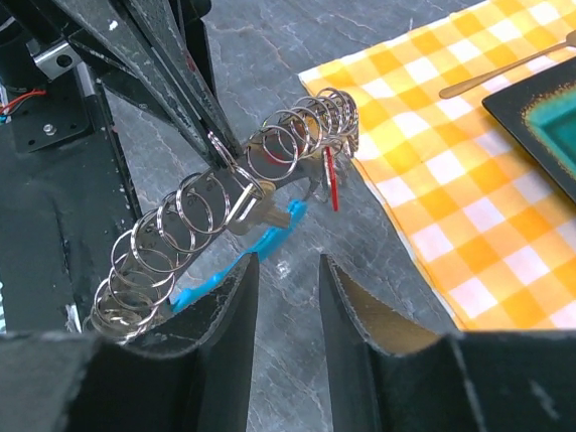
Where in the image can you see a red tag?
[331,179]

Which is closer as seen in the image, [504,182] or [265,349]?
[265,349]

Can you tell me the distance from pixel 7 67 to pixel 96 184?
0.14 metres

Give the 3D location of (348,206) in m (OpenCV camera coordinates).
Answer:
(0.051, -0.008, 0.329)

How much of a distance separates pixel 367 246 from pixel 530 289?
12.2cm

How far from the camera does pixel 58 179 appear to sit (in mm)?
356

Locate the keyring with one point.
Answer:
(190,218)

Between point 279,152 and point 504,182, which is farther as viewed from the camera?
point 504,182

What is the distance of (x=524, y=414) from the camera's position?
0.098 feet

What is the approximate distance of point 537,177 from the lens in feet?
1.06

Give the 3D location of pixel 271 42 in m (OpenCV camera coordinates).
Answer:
(-0.018, -0.184, 0.414)

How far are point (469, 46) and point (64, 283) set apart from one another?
43.0 cm

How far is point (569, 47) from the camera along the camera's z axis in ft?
1.25

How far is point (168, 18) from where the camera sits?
0.12 metres

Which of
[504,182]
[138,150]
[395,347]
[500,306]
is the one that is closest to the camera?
[395,347]

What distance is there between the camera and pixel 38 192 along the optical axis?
13.82 inches

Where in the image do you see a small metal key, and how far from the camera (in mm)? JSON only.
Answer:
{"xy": [260, 205], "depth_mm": 153}

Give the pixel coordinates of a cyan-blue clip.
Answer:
(272, 239)

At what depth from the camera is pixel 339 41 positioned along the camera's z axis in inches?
16.04

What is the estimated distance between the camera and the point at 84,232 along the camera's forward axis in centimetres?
33.4
